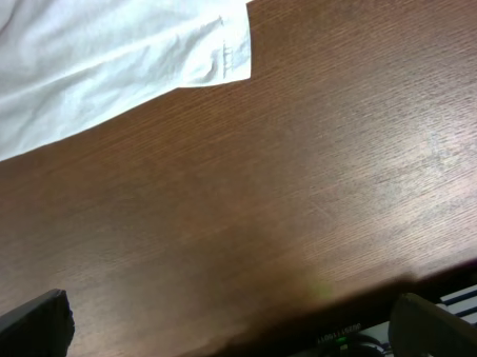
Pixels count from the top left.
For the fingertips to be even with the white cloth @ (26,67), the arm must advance 19.2 cm.
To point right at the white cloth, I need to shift 15.3 cm left and 4.5 cm up.
